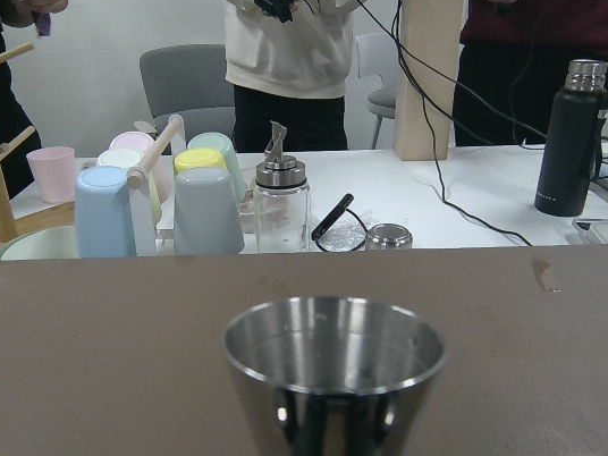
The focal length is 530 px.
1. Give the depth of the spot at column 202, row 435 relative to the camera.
Looks like 29.1 centimeters.
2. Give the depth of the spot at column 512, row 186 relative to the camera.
Looks like 94.7 centimeters.
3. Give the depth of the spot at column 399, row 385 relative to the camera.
Looks like 17.3 centimeters.
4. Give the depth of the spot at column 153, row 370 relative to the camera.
Looks like 34.0 centimeters.
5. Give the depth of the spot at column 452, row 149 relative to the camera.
Looks like 116.1 centimeters.
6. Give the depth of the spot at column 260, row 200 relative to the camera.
Looks like 53.4 centimeters.
